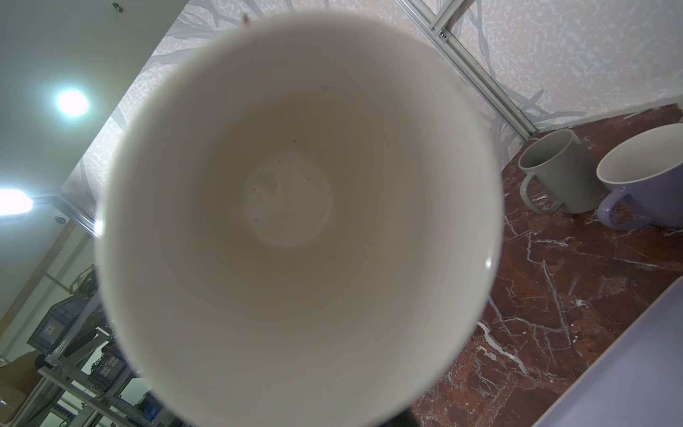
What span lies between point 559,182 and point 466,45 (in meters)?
0.455

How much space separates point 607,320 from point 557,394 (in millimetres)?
105

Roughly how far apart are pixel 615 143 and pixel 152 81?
106.5 centimetres

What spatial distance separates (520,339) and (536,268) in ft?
0.404

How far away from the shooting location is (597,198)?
384 mm

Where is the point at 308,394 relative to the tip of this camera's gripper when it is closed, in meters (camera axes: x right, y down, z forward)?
(-0.005, -0.007, -0.031)

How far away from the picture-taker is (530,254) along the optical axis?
1.428ft

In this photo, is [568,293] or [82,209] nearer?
[568,293]

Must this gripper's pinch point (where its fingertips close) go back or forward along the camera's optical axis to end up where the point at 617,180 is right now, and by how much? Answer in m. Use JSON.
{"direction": "forward", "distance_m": 0.221}

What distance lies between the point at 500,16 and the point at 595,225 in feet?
1.498

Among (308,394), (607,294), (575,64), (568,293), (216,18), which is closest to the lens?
(308,394)

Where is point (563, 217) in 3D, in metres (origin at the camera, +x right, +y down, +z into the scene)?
(0.415, 0.003, 0.430)

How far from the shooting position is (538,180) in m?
0.410

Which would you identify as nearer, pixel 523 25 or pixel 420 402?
pixel 420 402

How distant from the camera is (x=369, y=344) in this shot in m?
0.075

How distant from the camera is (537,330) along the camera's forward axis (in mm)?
347

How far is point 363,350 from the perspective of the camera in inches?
2.91

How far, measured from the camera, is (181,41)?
655 millimetres

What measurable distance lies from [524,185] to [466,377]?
31.5 cm

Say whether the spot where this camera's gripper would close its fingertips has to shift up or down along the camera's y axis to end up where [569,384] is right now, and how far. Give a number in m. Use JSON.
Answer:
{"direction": "down", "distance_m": 0.137}

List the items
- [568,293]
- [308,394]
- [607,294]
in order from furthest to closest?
[568,293], [607,294], [308,394]

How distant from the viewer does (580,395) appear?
0.268 meters

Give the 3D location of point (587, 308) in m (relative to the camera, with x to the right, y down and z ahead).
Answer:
(0.337, 0.115, 0.316)

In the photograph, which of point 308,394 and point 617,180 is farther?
point 617,180

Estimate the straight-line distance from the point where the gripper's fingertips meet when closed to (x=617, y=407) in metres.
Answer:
0.351

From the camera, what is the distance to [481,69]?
2.183ft

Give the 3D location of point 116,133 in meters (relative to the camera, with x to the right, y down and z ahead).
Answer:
(-0.611, -0.217, 0.681)
